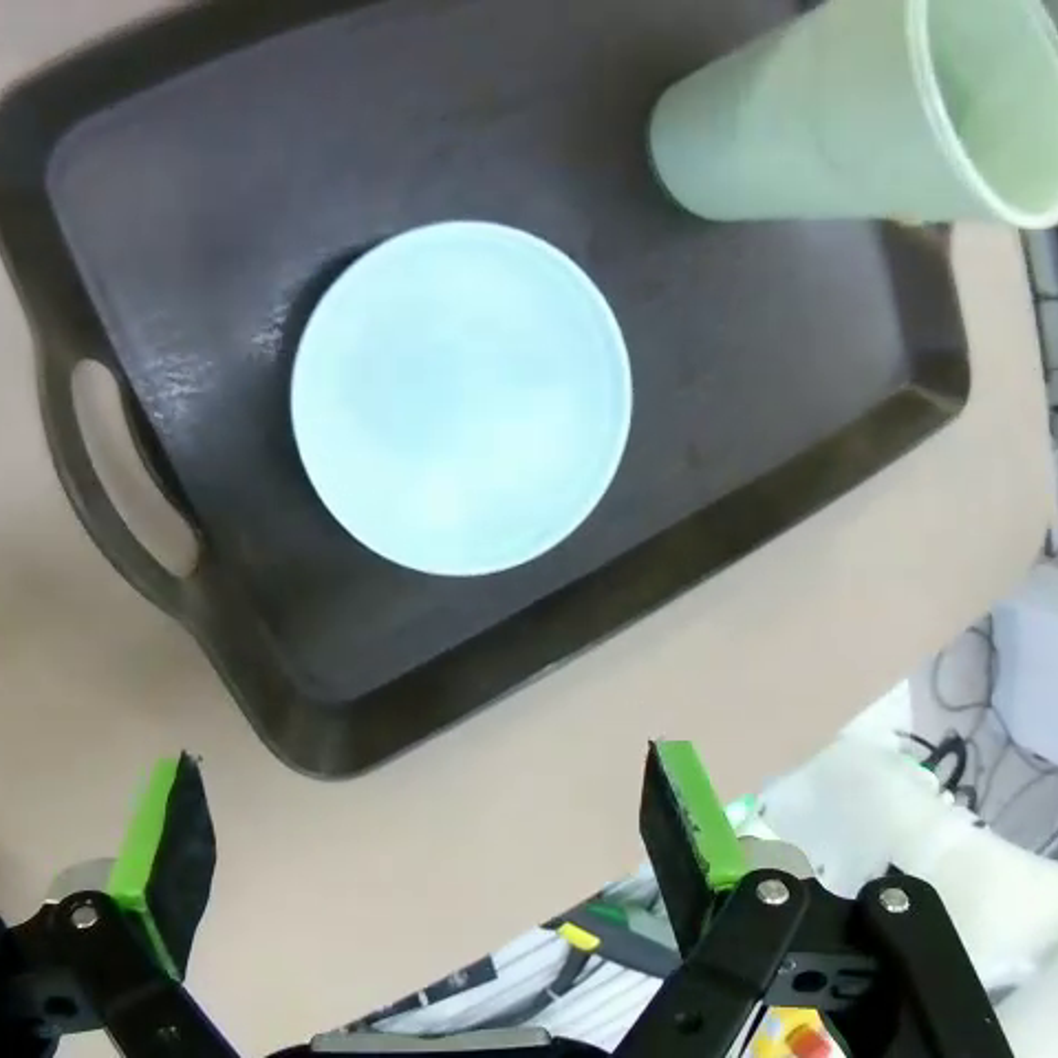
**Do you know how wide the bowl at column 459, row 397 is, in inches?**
4.5 inches.

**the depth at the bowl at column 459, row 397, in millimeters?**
249 millimeters.

